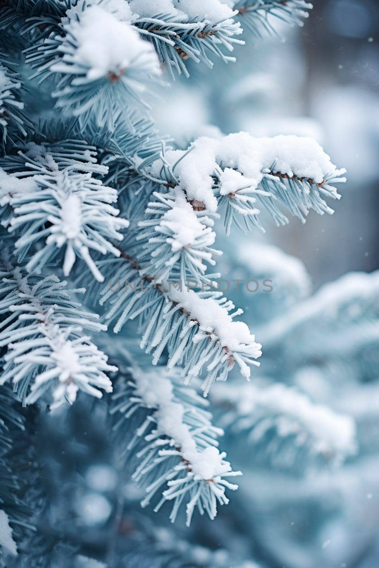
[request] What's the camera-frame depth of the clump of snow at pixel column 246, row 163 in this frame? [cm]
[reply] I'd say 40.0 cm.
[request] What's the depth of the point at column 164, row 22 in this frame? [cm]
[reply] I'd say 38.5 cm.
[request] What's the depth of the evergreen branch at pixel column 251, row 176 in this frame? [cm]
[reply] I'd say 39.8 cm.
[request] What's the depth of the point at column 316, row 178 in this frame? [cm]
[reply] I'd say 40.2 cm.
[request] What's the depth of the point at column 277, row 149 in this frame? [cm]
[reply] I'd say 40.9 cm.
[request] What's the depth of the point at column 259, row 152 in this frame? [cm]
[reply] I'd say 41.1 cm.
